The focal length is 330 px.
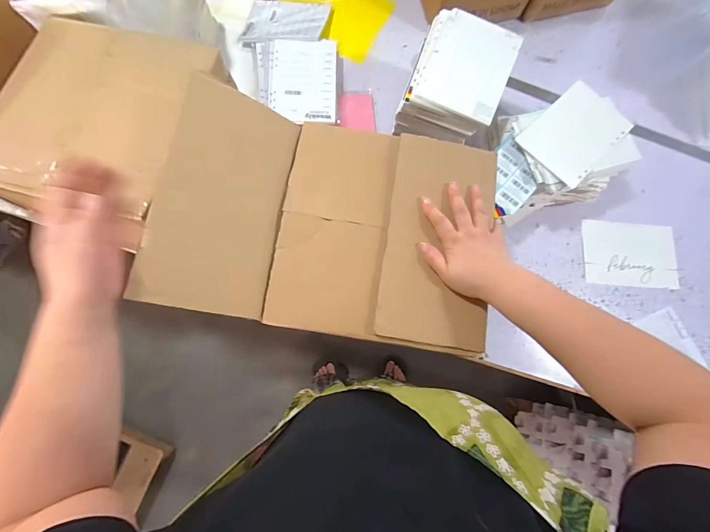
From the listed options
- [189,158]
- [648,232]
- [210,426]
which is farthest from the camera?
[210,426]

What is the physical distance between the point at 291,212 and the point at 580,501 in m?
0.414

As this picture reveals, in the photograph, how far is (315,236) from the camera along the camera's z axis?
462 mm

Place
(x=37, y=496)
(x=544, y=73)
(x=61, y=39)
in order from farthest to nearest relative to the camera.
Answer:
(x=544, y=73)
(x=61, y=39)
(x=37, y=496)

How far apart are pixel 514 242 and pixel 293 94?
0.599 metres

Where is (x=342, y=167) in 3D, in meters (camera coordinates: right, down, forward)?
(-0.019, -0.146, 0.483)

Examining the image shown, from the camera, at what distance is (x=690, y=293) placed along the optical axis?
719 millimetres

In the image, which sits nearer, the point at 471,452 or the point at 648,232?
the point at 471,452

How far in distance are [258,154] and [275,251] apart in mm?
136

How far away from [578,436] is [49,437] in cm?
122.8

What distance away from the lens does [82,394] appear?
0.327 m

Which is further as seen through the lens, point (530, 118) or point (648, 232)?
point (648, 232)

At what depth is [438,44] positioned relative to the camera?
0.610 meters

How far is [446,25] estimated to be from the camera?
2.044ft

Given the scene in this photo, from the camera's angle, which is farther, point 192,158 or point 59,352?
point 192,158

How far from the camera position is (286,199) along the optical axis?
46.1cm

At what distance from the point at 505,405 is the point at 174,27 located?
1626 mm

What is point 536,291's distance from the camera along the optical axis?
369 mm

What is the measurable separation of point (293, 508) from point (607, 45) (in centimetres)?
125.0

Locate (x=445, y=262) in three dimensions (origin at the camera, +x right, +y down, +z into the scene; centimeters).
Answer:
(11.9, -0.5, 43.0)

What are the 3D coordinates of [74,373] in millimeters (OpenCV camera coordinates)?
(-277, 107, 322)

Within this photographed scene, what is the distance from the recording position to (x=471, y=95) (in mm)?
587

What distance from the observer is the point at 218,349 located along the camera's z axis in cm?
156.1
